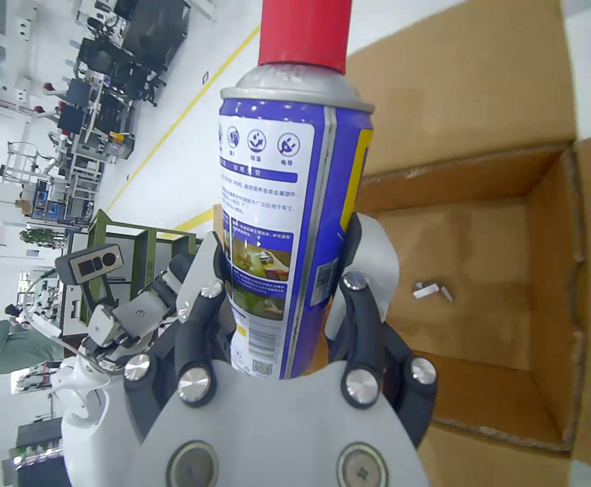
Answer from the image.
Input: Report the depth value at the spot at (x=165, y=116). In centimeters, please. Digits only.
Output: 322.1
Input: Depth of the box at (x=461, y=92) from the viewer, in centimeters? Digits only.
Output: 16.3
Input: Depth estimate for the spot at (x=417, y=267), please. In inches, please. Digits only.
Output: 13.0
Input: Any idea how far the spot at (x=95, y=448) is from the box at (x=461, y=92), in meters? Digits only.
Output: 0.553
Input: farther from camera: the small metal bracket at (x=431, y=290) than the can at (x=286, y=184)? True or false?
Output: true
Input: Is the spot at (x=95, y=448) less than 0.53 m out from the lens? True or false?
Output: true
